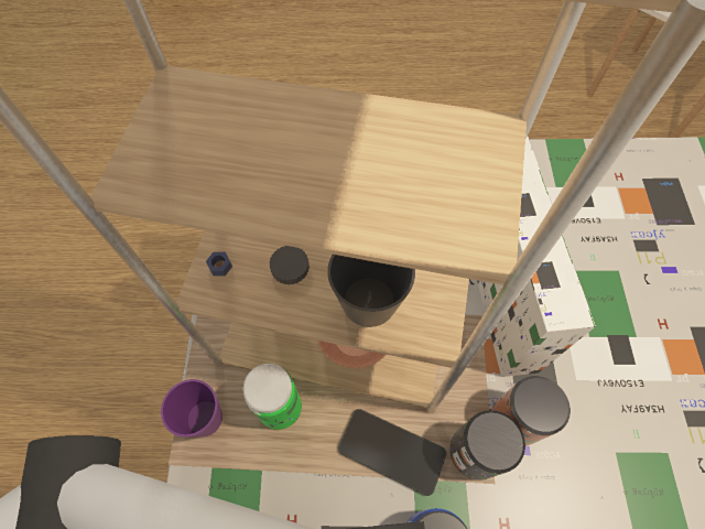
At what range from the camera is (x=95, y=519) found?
0.445 meters

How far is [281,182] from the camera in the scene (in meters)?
0.397

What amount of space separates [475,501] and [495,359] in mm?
204

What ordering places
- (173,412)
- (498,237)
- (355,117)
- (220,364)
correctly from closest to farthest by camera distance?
(498,237) → (355,117) → (173,412) → (220,364)

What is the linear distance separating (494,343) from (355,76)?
1845mm

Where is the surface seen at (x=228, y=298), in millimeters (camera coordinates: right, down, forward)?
(-145, 39, 586)

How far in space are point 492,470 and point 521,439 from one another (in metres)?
0.052

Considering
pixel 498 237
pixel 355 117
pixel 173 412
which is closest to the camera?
pixel 498 237

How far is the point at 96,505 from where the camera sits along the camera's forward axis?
0.452m

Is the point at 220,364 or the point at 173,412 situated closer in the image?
the point at 173,412

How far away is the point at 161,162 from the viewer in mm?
406

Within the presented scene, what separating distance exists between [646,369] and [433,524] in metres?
0.416

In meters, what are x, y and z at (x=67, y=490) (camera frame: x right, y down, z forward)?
(-0.272, 0.216, 0.473)

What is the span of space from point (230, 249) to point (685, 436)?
681 millimetres

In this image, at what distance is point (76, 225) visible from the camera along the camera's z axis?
1.972 metres

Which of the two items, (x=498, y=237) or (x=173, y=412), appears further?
(x=173, y=412)

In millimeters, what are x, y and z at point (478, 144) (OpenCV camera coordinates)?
(102, -97, 413)

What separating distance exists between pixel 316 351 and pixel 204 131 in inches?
17.29

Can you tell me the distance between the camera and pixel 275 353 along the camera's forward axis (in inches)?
30.60

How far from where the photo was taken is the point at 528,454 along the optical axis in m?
0.718

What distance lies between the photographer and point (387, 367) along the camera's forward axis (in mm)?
767

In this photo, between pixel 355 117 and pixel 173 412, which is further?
pixel 173 412

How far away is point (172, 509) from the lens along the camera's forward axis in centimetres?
42.5
